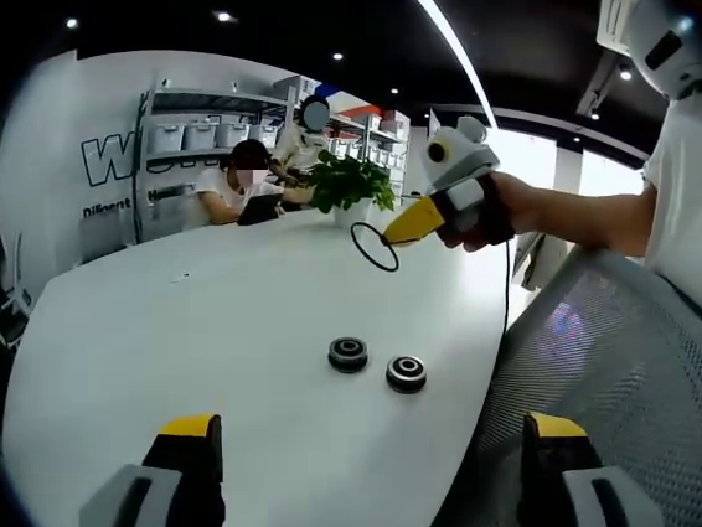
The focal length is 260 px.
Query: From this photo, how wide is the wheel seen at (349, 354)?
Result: The span of the wheel seen at (349, 354) from edge to edge is 4.2 centimetres.
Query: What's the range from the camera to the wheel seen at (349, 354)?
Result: The wheel seen at (349, 354) is at a depth of 27.3 centimetres.
